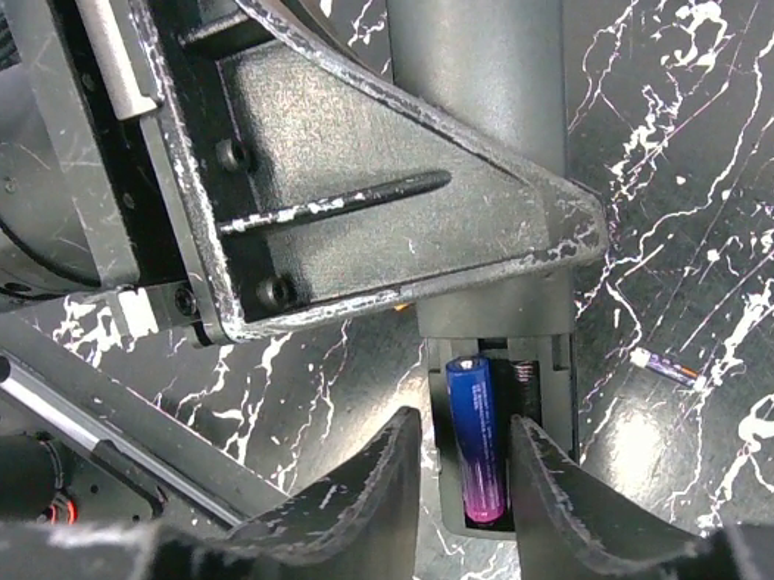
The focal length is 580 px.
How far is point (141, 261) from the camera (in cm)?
11.9
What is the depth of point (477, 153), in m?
0.119
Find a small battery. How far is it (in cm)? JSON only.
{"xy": [467, 374], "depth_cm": 13.5}
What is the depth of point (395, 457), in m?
0.115
